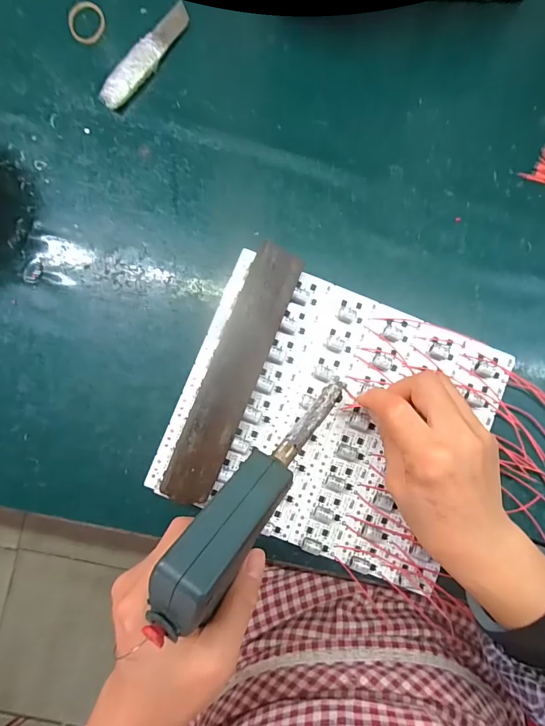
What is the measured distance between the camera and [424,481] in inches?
8.34

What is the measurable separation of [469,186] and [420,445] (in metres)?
0.241

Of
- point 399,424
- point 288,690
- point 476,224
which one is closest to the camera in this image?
point 399,424

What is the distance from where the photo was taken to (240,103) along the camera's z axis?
1.084 ft

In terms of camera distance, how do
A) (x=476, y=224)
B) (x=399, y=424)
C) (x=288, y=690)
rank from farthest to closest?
(x=476, y=224)
(x=288, y=690)
(x=399, y=424)

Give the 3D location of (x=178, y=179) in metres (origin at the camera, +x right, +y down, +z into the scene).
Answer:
(-0.075, -0.146, 0.322)

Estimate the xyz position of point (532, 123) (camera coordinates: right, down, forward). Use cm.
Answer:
(22.7, -20.7, 33.2)

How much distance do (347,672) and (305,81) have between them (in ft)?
1.569

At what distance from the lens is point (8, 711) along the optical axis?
3.199 feet

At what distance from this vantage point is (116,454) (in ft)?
0.973

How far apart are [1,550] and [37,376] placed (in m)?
0.990

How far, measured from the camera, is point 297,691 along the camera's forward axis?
0.889ft

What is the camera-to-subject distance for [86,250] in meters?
0.315

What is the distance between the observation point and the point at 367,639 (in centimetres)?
29.8

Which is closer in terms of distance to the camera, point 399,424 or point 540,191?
point 399,424

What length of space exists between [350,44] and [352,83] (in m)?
0.039

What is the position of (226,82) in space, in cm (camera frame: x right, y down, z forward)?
(-3.7, -23.0, 33.2)

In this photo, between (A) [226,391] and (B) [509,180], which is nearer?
(A) [226,391]

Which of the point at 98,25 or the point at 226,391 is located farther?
the point at 98,25

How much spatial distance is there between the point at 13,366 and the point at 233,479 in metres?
0.218

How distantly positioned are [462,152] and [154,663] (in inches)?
16.77

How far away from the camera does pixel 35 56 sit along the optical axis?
335mm

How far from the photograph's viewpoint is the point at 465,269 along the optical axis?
0.315 meters
